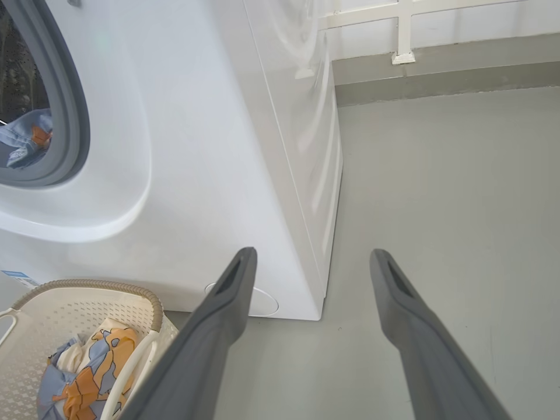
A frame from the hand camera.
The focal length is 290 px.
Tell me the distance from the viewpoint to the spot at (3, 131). Roughly 12.0 in.
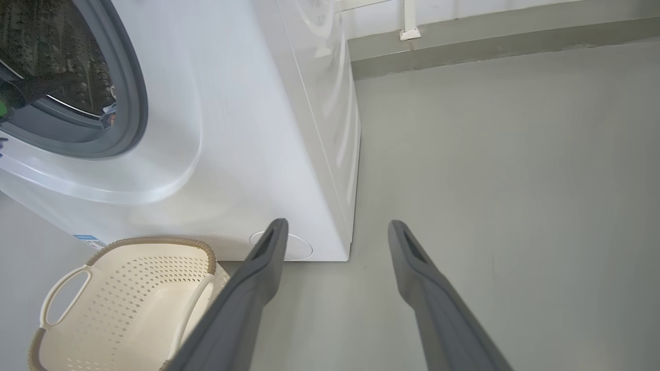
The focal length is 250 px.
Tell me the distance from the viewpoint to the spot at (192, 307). Roughly 12.0 in.
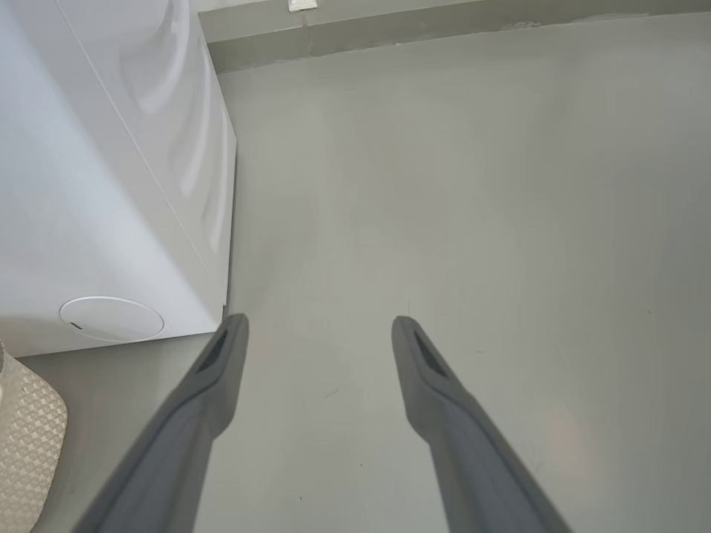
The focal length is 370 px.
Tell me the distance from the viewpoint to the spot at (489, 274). Roughly 18.6 in.
